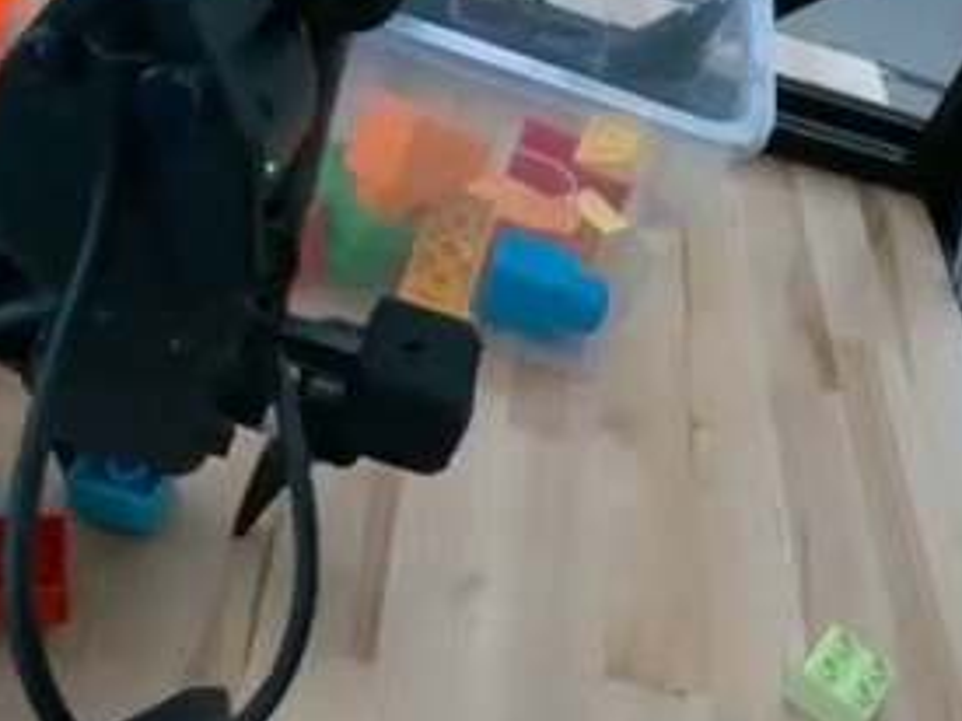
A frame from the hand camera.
- will need to grip the lime brick at pixel (841, 684), how wide is it
Give it in inches. Leave out the unit.
= 1.2
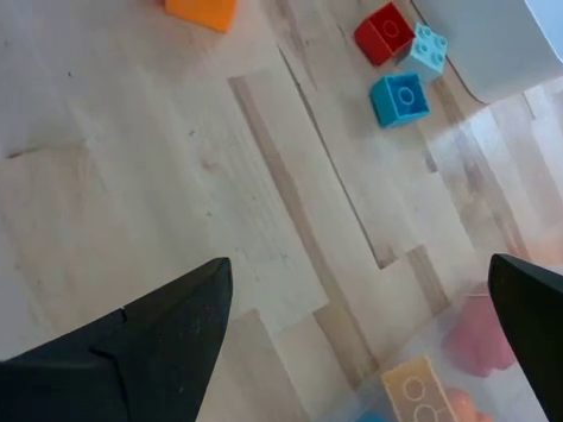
- will need to grip the blue brick at pixel (398, 96), how wide is it
Give it in inches. Leave out the unit.
= 1.5
